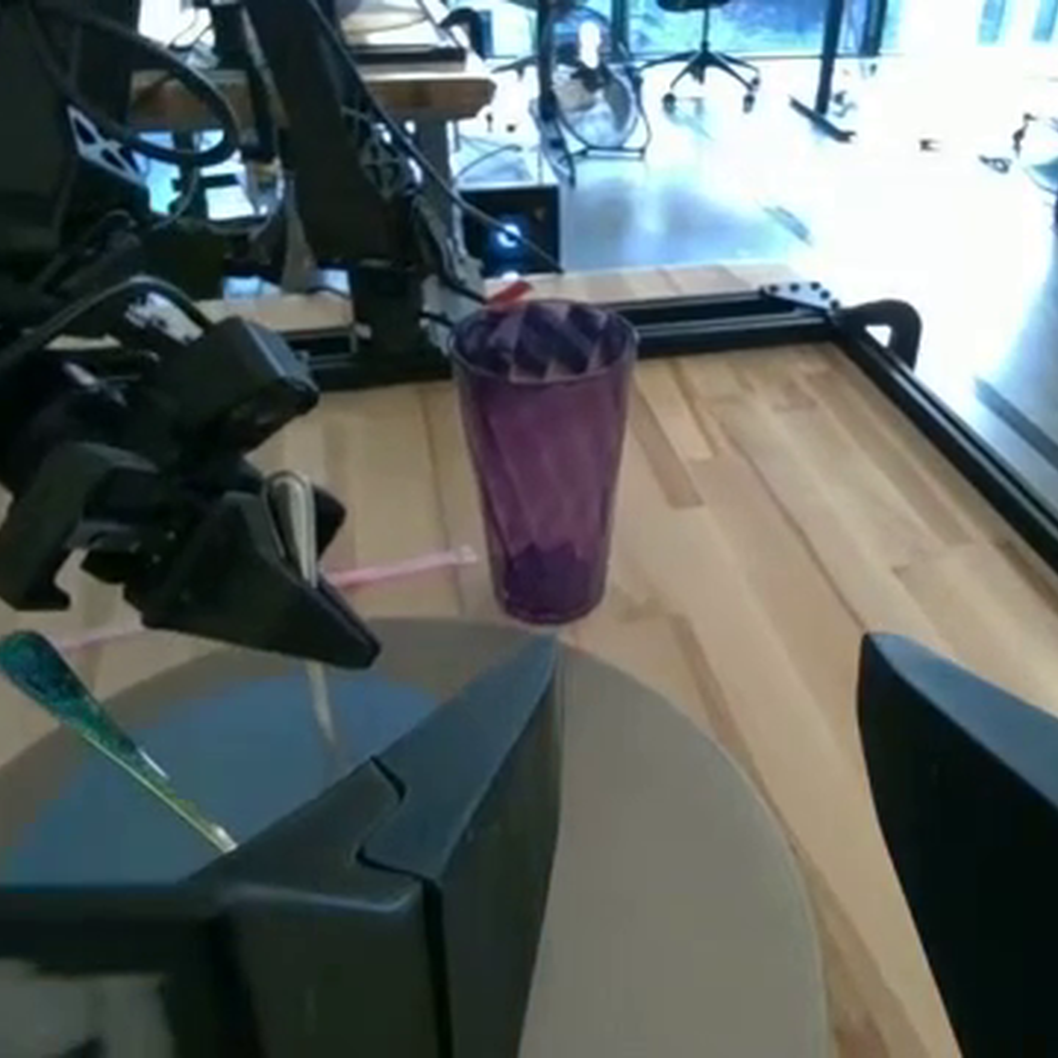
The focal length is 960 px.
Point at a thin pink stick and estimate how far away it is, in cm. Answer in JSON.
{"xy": [398, 571], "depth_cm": 55.9}
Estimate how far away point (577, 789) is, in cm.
43.7
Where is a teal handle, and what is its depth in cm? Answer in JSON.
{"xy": [77, 692], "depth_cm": 36.6}
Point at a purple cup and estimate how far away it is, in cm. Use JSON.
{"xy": [545, 456], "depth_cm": 45.3}
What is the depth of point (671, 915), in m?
0.39
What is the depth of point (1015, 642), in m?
0.53
